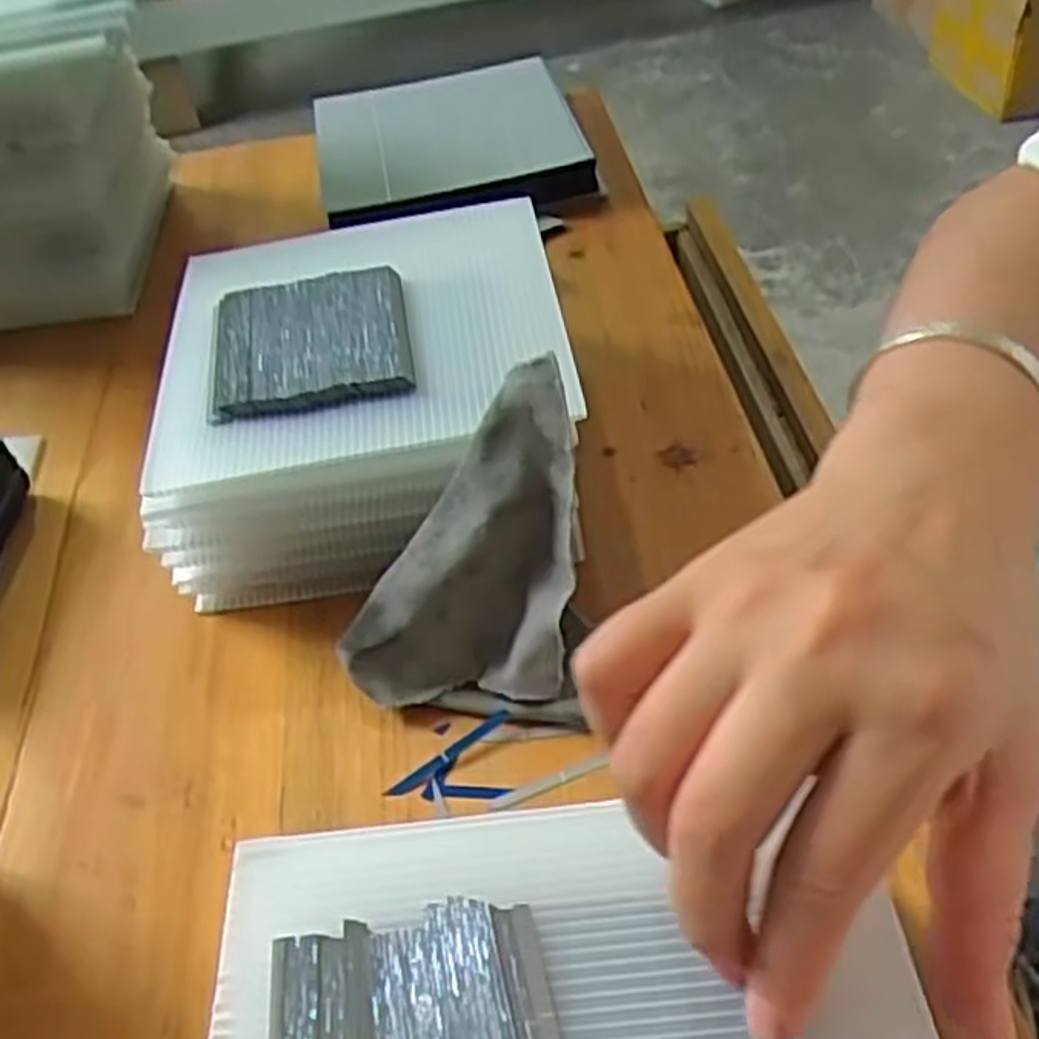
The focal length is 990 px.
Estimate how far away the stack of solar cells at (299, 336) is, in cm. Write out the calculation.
Endpoints: (212, 359), (409, 332)
Real size: about 7.9 cm
Apparent size = sqrt((409 - 212)^2 + (359 - 332)^2) = 199 px
Distance = focal length * real size / apparent size = 990 * 7.9 / 199 = 39.3 cm
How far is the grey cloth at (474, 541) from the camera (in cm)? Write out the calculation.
Endpoints: (523, 362), (516, 711)
Real size: about 12.1 cm
Apparent size = sqrt((523 - 516)^2 + (711 - 362)^2) = 349 px
Distance = focal length * real size / apparent size = 990 * 12.1 / 349 = 34.3 cm
